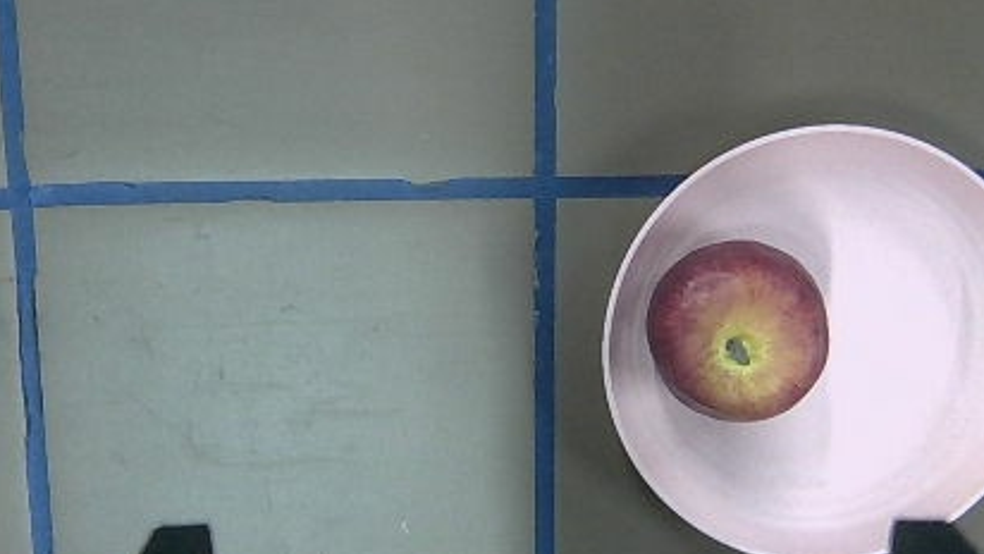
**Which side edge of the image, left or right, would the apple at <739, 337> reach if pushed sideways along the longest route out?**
left

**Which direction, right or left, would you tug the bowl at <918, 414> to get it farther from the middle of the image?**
right

